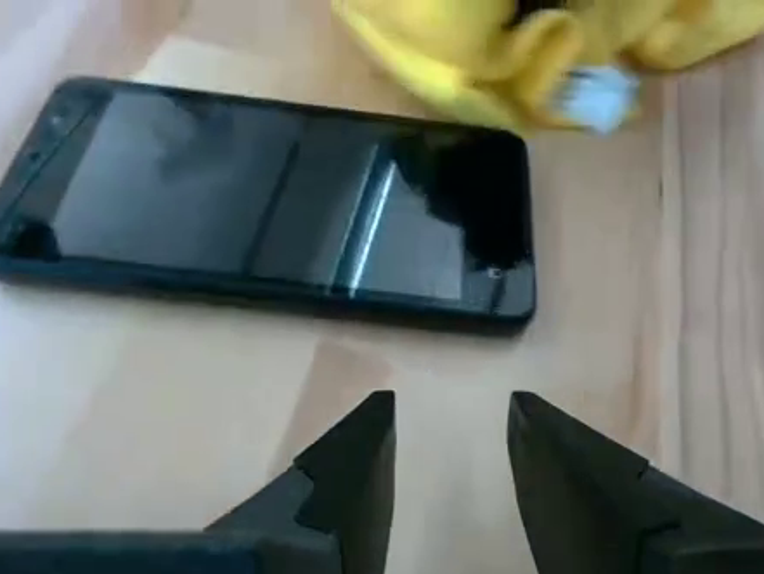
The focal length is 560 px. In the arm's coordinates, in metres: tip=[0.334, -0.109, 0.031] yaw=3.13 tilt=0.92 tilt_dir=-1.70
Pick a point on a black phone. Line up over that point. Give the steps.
Black phone: pixel (191, 193)
Where the gripper would land: (422, 469)
Error right in the image ~ -0.070 m
Error up in the image ~ 0.077 m
Image right, in the arm's axes = (cos(yaw), sin(yaw)) = (cos(3.13), sin(3.13)) = (-1.000, 0.012)
Image up, in the arm's axes = (-sin(yaw), cos(yaw)) = (-0.012, -1.000)
Move = error right * image right + error up * image up = -0.070 * (-1.000, 0.012) + 0.077 * (-0.012, -1.000) = (0.069, -0.078) m
New position = tip + move = (0.334, -0.109) + (0.069, -0.078) = (0.403, -0.187) m
Distance to move = sqrt(0.069**2 + (-0.078)**2) = 0.104 m
Already lined up (within 0.02 m)? 0.104 >= 0.02, so no
